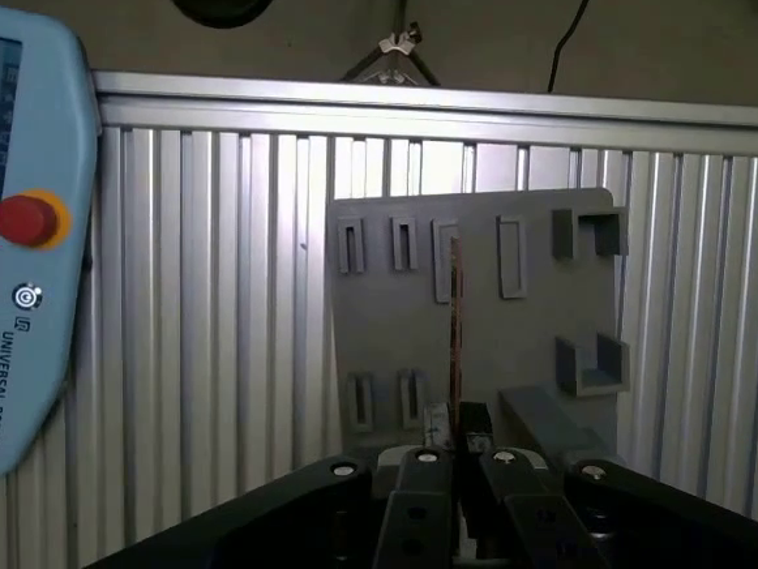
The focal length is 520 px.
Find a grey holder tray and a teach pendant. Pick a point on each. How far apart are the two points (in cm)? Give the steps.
Grey holder tray: at (513, 334), depth ≈ 37.5 cm
Teach pendant: at (31, 269), depth ≈ 31.9 cm
Difference across the image ≈ 31.5 cm
Depth difference = 37.5 - 31.9 = 5.6 cm
Total distance = sqrt(difference across the image^2 + depth difference^2) = sqrt(31.5^2 + 5.6^2) = 32.0 cm
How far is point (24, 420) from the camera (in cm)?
32.8
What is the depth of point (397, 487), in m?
0.10
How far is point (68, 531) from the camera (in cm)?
36.7
